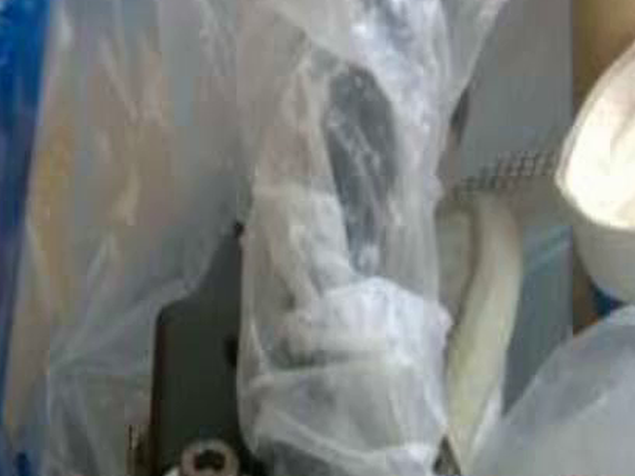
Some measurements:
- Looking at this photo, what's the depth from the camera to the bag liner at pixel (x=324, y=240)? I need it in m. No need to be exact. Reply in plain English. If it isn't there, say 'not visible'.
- Depth: 0.09 metres.
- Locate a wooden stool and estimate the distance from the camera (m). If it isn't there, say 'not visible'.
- not visible
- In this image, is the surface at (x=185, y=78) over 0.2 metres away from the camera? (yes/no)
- no
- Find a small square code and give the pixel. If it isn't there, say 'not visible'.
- not visible
